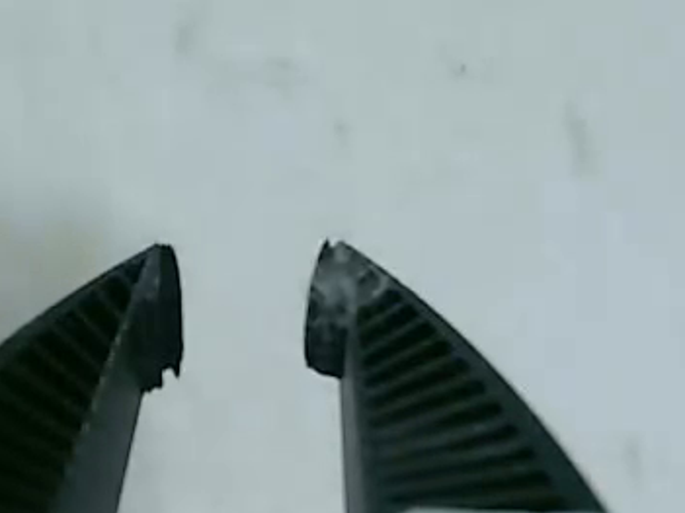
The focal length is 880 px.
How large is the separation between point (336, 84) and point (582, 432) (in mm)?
95

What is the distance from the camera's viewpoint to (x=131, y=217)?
174mm

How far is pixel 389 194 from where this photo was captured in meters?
0.197

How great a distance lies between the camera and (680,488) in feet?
0.705

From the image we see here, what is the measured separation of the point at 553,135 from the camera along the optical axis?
0.702ft

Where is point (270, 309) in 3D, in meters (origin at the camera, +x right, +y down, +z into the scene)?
(-0.015, 0.011, 0.183)

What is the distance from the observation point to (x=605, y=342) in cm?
21.3

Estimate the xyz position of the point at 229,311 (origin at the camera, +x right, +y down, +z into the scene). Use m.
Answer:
(-0.023, 0.011, 0.180)

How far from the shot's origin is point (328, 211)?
0.626 ft

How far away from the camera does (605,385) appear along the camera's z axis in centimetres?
21.2

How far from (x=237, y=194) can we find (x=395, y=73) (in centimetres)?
4.8

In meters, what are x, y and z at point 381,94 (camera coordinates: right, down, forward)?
(0.009, -0.037, 0.199)

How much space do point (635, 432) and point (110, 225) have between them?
0.127 meters

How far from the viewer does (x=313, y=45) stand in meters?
0.193

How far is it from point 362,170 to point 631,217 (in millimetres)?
70

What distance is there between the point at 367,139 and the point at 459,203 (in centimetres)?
2.6

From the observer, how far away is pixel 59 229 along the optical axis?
16.6 cm

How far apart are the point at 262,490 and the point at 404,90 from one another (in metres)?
0.092
